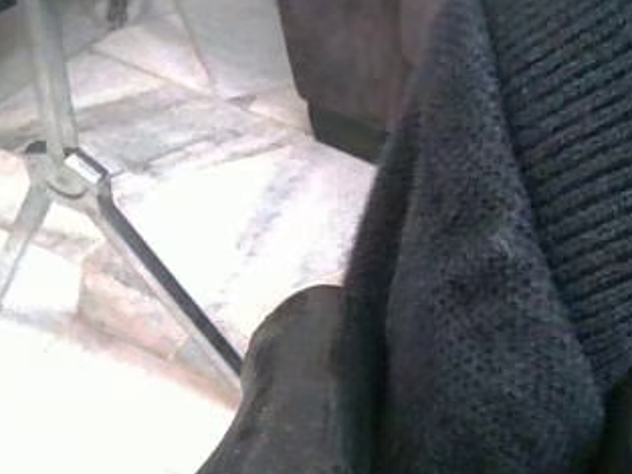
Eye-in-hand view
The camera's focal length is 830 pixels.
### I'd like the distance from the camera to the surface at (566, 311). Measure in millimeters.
66 mm

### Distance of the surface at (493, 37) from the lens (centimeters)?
7.1 cm

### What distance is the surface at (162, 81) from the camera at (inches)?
51.8 in

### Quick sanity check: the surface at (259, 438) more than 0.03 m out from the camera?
yes

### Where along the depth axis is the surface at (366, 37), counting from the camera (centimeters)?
104.4 cm

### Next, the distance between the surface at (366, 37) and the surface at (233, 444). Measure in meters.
1.015 m

